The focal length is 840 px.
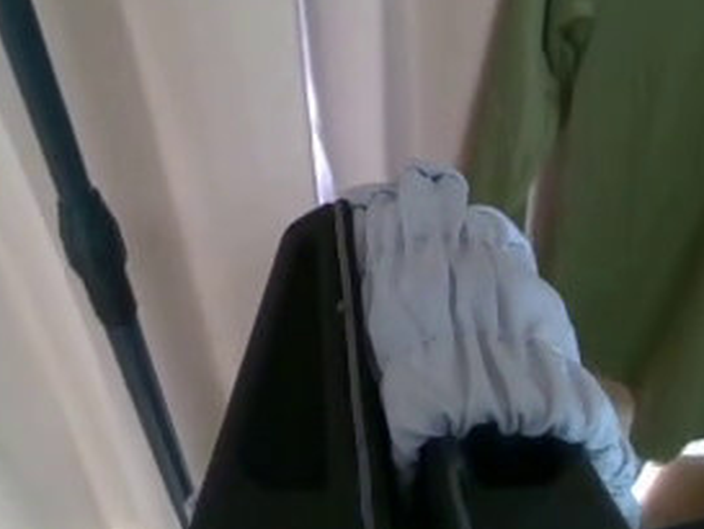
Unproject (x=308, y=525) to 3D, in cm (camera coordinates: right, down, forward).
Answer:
(-0.4, 2.4, 7.8)

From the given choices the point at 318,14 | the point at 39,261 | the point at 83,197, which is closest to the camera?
the point at 83,197

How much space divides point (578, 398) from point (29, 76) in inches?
14.78

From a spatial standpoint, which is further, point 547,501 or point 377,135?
point 377,135

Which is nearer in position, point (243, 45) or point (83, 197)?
point (83, 197)

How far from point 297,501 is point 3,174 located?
64.5cm

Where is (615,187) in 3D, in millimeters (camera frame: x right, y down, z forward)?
(203, -60, 675)

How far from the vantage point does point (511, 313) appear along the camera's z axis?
9.5 cm

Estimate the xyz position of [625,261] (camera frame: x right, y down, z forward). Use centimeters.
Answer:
(22.5, -0.2, 72.3)

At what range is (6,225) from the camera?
726mm

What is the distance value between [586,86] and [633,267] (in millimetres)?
174

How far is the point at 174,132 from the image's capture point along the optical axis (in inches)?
27.73

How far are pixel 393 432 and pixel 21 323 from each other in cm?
82.1

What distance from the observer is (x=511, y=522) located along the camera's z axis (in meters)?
0.078

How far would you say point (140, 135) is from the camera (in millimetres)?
704

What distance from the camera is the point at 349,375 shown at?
9.4 centimetres

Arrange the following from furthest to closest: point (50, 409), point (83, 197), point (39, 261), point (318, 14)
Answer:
point (50, 409)
point (39, 261)
point (318, 14)
point (83, 197)

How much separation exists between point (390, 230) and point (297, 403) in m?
0.029

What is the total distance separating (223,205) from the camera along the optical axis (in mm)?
750

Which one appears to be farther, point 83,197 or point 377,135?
point 377,135

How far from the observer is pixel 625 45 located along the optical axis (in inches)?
23.39

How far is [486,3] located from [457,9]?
23 millimetres

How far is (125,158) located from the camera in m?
0.706
